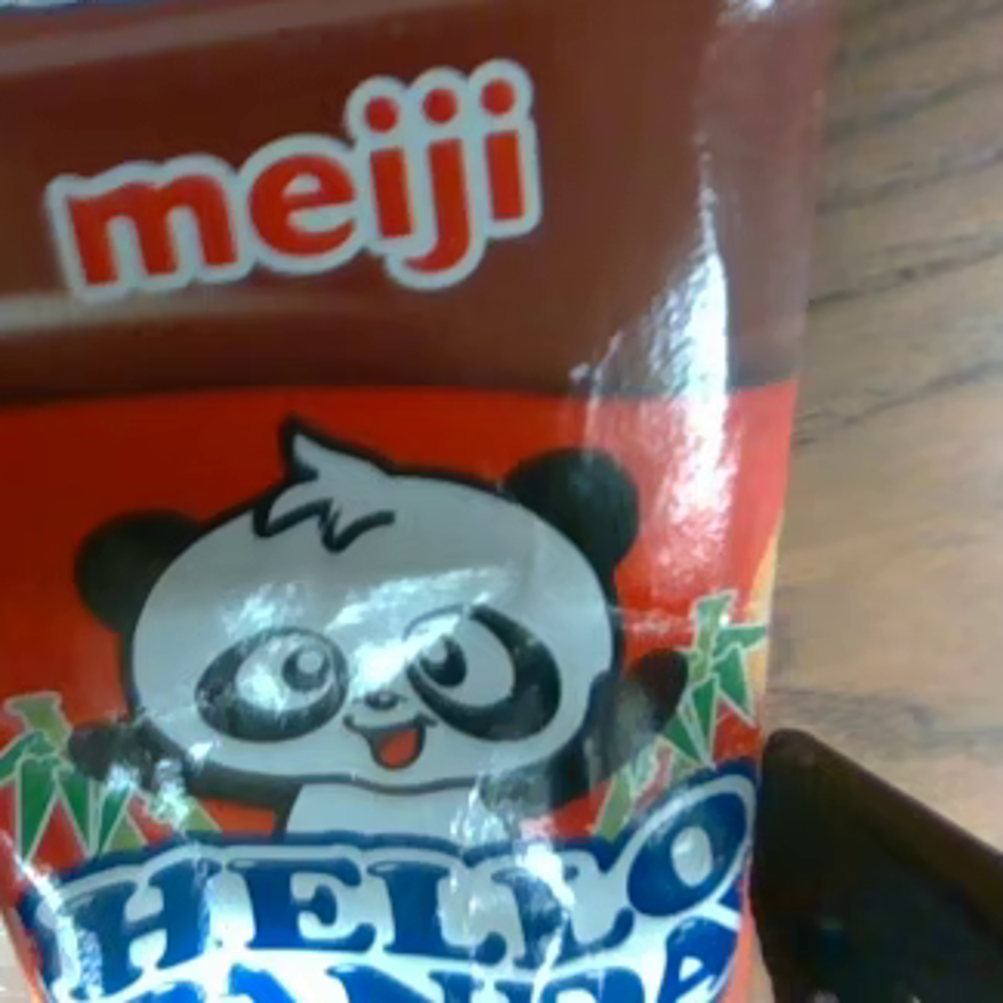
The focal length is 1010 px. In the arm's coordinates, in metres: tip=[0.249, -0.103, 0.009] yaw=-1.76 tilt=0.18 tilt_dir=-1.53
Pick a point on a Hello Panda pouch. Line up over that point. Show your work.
Hello Panda pouch: at (257, 220)
Where the gripper would land: (326, 669)
Offset right in the picture ≈ -0.008 m
Offset up in the picture ≈ 0.059 m
Picture right, in the arm's axes = (cos(yaw), sin(yaw)) = (cos(-1.76), sin(-1.76)) = (-0.188, -0.982)
Picture up, in the arm's axes = (-sin(yaw), cos(yaw)) = (0.982, -0.188)
Move = offset right × picture right + offset up × picture up = -0.008 × (-0.188, -0.982) + 0.059 × (0.982, -0.188) = (0.059, -0.003) m
Goal = tip + move = (0.249, -0.103) + (0.059, -0.003) = (0.308, -0.106) m
Length of the move = √(0.059² + (-0.003)²) = 0.059 m
Already lined up (within 0.02 m)? 0.059 ≥ 0.02, so no
